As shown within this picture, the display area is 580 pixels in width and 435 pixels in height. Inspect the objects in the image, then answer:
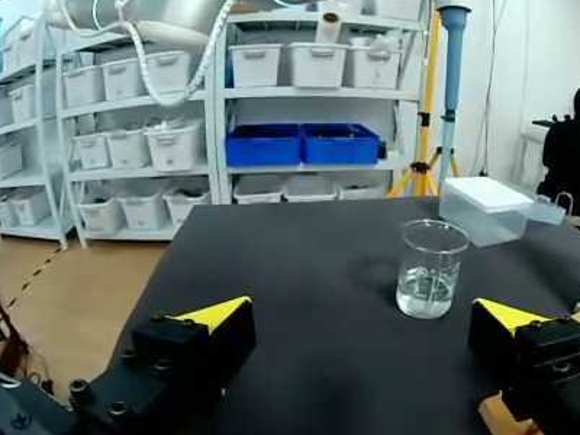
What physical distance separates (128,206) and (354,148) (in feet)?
4.83

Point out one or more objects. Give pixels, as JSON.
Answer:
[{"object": "beaker", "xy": [431, 270]}]

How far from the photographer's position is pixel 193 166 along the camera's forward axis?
166.8 centimetres

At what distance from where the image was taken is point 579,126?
0.98m

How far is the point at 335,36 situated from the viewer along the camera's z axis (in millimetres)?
1309

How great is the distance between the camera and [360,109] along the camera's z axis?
206.3 cm

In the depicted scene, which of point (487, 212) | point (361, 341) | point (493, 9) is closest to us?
point (361, 341)

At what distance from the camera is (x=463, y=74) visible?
6.206 ft

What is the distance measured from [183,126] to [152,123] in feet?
0.83

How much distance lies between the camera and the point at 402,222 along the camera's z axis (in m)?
0.46

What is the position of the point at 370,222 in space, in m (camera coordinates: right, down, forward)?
(0.125, 0.008, 0.466)

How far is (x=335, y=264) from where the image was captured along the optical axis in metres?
0.37

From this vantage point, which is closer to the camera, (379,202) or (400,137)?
(379,202)

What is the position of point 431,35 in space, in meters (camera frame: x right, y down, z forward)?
(0.698, -0.966, 1.276)

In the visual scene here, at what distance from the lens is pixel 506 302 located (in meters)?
0.26

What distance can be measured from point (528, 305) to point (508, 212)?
0.517 ft

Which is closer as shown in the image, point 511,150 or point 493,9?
point 493,9

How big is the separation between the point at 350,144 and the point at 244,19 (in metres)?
0.90
